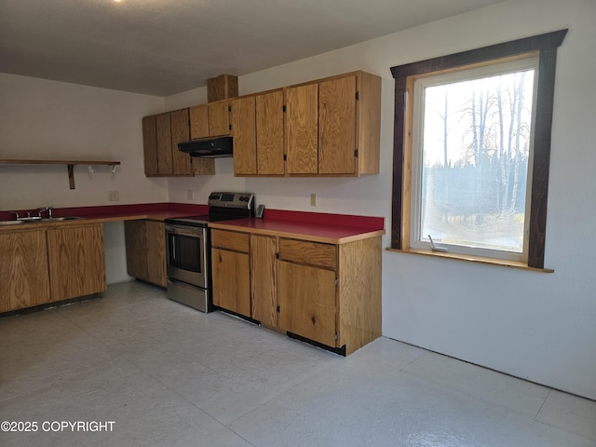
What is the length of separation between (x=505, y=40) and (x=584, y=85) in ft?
1.75

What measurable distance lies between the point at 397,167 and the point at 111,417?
2.47 meters

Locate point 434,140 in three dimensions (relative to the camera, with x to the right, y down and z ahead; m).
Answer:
(1.00, -0.61, 2.85)

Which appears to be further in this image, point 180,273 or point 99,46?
point 180,273

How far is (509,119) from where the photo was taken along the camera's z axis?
247 cm

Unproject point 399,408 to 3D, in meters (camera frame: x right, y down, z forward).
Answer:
(0.58, 1.05, 2.21)

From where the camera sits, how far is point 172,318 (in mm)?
3635

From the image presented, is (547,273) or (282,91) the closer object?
(547,273)

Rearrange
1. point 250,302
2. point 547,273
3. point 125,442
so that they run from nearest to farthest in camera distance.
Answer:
point 125,442 → point 547,273 → point 250,302

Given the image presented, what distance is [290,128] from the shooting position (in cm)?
321

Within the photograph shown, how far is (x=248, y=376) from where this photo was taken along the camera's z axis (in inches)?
101

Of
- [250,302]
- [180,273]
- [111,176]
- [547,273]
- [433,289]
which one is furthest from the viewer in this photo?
[111,176]

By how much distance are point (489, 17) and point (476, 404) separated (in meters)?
2.36

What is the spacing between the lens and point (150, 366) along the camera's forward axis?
2711 mm

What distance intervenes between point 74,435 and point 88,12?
98.2 inches

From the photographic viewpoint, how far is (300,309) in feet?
9.84

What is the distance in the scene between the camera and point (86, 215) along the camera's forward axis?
4566mm

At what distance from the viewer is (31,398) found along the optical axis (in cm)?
234

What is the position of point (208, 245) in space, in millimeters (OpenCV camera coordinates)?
(-857, 209, 3711)

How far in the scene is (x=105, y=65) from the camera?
12.0 feet

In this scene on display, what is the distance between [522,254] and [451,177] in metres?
0.70

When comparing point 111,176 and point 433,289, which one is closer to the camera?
point 433,289

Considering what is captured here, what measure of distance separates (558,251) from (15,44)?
416 cm
